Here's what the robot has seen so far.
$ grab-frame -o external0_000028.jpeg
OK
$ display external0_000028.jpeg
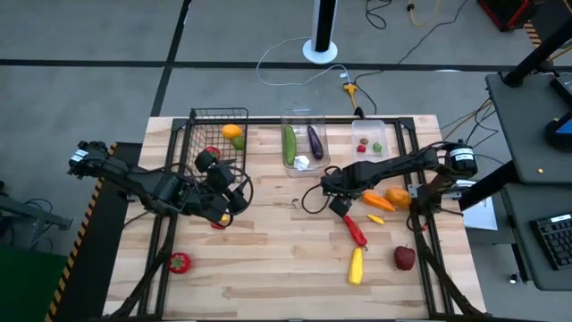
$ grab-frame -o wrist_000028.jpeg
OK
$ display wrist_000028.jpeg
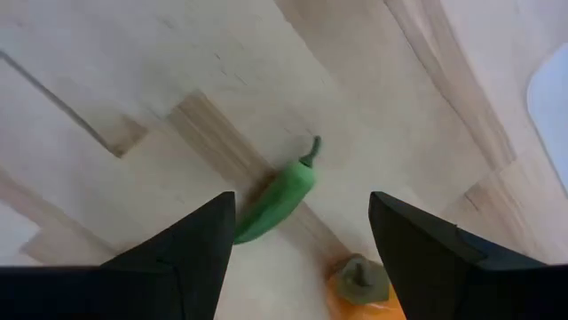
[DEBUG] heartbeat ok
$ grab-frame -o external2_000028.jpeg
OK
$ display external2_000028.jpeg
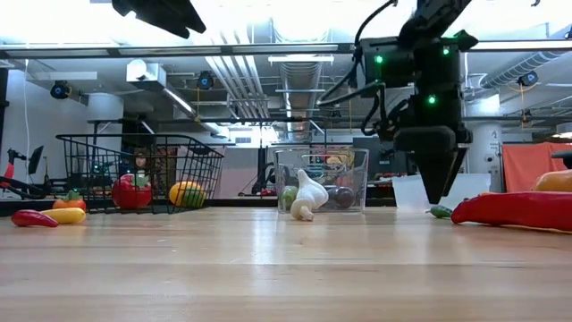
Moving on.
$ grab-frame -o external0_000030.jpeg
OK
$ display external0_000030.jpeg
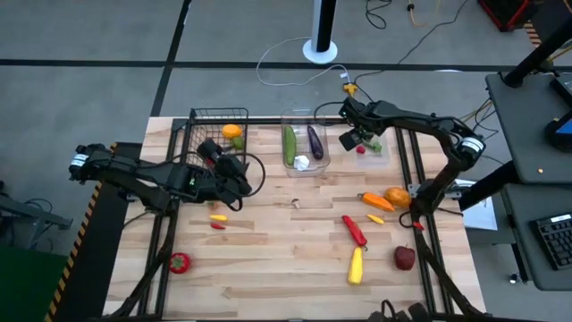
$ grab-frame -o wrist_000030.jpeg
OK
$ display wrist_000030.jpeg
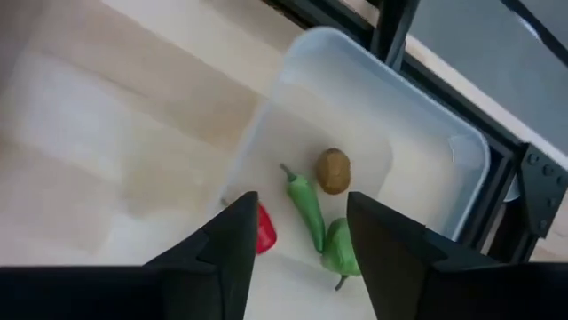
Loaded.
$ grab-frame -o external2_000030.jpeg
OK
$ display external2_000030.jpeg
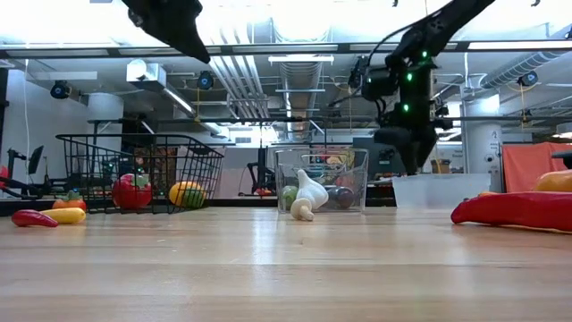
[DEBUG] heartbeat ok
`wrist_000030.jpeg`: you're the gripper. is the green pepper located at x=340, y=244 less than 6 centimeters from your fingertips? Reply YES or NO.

NO

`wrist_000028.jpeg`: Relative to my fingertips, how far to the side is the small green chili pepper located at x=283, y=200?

Around 1.0 centimeters to the left.

